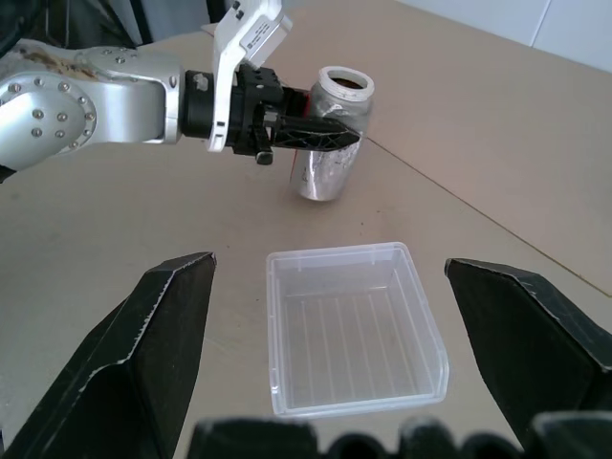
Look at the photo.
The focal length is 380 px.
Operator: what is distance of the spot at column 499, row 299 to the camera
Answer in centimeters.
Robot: Approx. 7.9 cm
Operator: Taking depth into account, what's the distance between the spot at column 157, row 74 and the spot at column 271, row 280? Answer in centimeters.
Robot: Approx. 15.7 cm
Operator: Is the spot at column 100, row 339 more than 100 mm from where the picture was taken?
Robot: No
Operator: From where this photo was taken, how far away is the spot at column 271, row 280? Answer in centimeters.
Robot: Approx. 27.3 cm
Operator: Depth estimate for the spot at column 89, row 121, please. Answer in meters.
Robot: Approx. 0.225 m
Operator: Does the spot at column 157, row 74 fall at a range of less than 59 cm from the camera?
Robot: Yes
